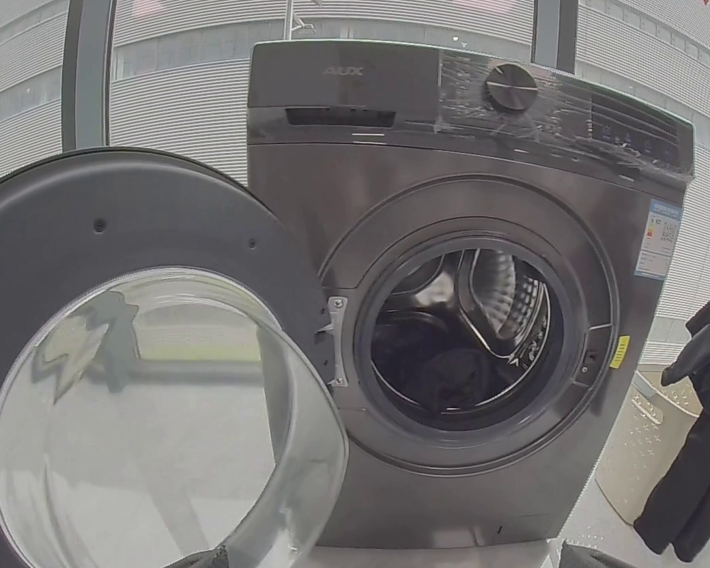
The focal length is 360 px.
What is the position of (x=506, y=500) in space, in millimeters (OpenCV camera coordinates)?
(276, 384, 525)

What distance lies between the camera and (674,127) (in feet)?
1.197

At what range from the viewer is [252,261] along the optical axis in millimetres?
309

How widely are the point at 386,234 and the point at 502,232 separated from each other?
143mm

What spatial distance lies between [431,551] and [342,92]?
0.785 metres

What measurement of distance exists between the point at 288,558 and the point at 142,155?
35.2 centimetres

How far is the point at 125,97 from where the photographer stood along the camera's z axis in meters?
1.080

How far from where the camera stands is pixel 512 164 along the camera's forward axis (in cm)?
39.6

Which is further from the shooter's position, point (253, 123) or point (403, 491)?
point (403, 491)

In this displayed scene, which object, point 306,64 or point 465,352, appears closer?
point 306,64

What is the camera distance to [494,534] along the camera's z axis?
55.2 cm

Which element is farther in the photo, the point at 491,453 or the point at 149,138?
the point at 149,138

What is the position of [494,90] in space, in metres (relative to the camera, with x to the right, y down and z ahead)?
(0.146, -0.220, 0.365)

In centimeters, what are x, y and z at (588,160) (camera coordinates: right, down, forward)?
(27.6, -16.5, 38.4)

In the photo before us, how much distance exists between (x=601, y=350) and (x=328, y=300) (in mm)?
407

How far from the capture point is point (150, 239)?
228 mm

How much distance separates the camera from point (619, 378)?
45.6cm

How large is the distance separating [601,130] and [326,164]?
33.1cm

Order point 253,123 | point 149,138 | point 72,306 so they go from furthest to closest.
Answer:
point 149,138 → point 253,123 → point 72,306

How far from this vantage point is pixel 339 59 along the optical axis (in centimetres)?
37.8

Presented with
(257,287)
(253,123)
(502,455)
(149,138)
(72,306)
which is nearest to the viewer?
(72,306)

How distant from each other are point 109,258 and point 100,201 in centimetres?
3.5

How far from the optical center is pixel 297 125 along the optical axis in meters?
0.399
